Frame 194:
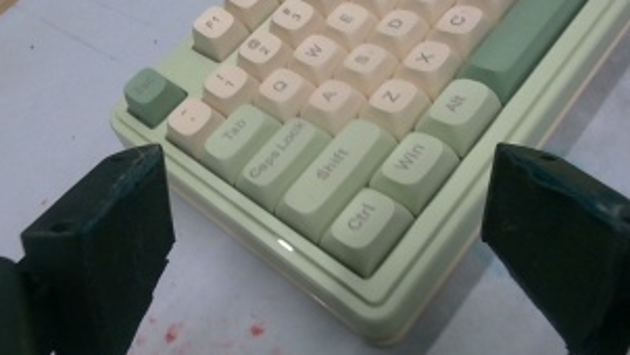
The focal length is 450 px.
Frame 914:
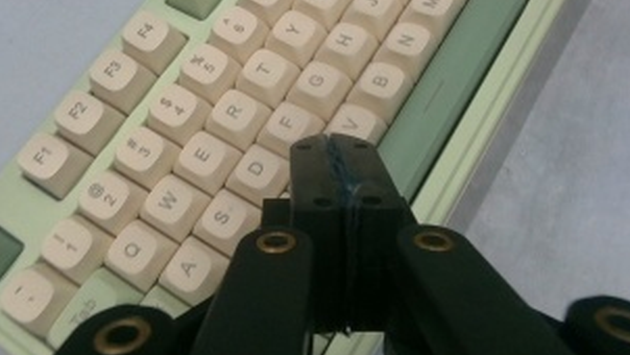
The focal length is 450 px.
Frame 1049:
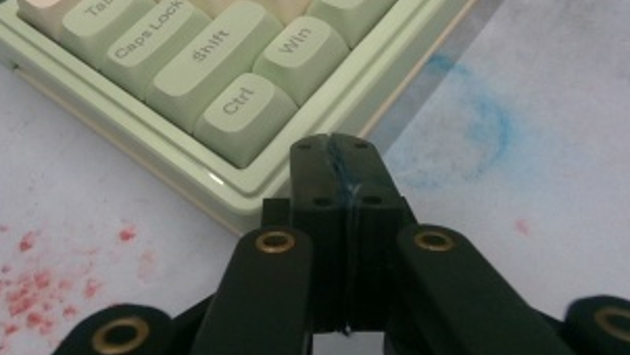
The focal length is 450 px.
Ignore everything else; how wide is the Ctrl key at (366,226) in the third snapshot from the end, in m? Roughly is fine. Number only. 0.02
